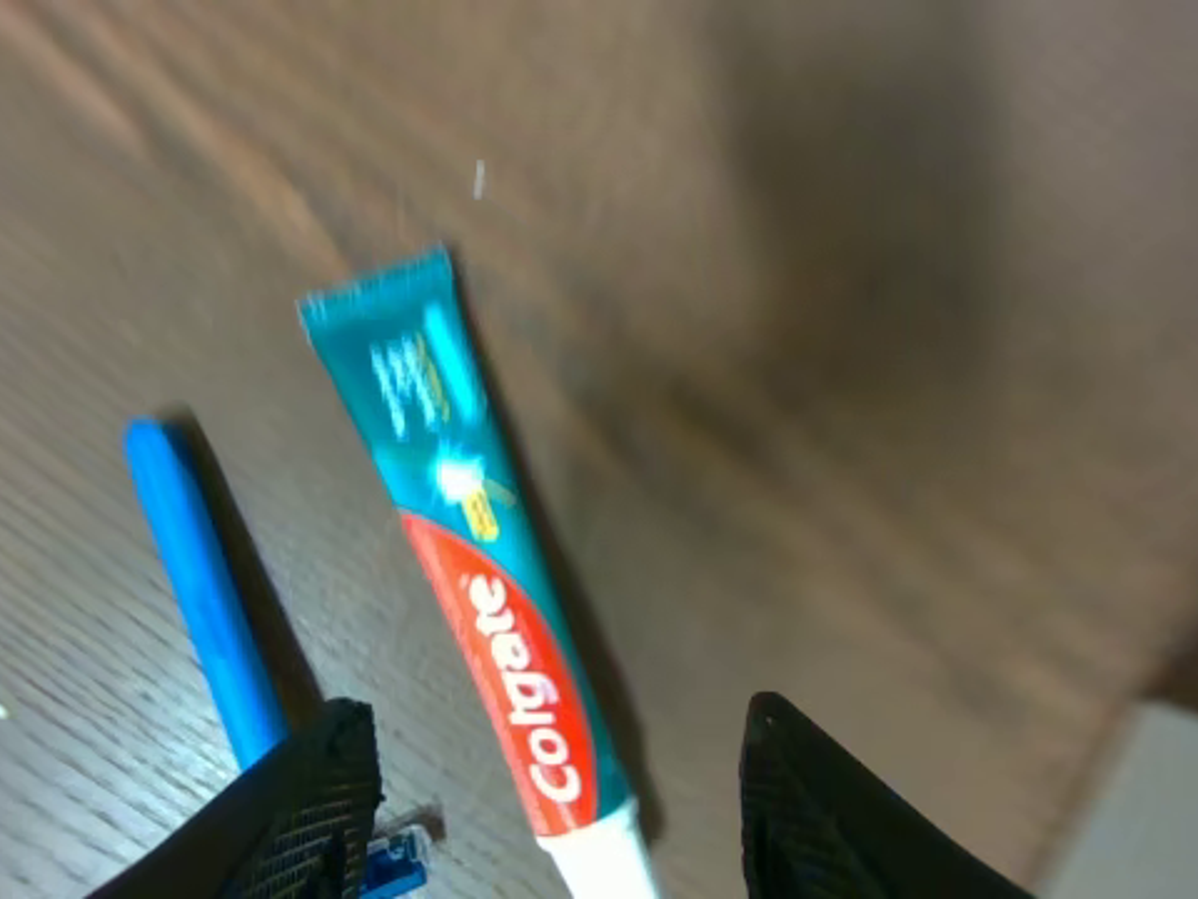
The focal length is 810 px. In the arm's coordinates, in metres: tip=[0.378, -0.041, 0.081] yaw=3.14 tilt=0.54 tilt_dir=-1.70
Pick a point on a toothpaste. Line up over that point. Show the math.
Toothpaste: pixel (385, 323)
Going straight down, the gripper lands at: (507, 647)
Offset right in the image ≈ -0.027 m
Offset up in the image ≈ 0.068 m
Image right, in the arm's axes = (cos(yaw), sin(yaw)) = (cos(3.14), sin(3.14)) = (-1.000, 0.002)
Image up, in the arm's axes = (-sin(yaw), cos(yaw)) = (-0.002, -1.000)
Move = offset right × image right + offset up × image up = -0.027 × (-1.000, 0.002) + 0.068 × (-0.002, -1.000) = (0.027, -0.068) m
Target = tip + move = (0.378, -0.041) + (0.027, -0.068) = (0.405, -0.109) m
Length of the move = √(0.027² + (-0.068)²) = 0.073 m
Lined up to begin with (within 0.02 m)? 0.073 ≥ 0.02, so no
